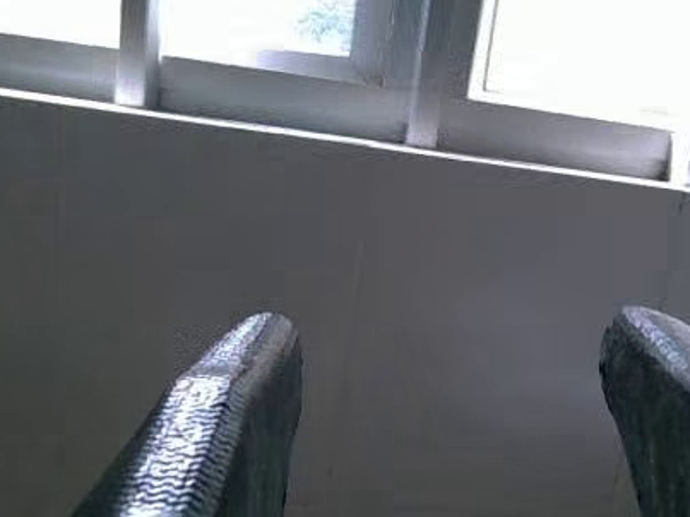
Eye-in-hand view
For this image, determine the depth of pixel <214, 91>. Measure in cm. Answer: 46.6 centimeters
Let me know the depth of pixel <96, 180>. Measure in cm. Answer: 40.8 centimeters
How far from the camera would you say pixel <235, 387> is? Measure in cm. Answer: 7.5 centimeters
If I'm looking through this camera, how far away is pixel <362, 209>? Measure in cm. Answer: 41.1 centimeters
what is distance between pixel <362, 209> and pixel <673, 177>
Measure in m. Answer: 0.229 meters
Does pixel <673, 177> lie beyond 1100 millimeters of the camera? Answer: Nope
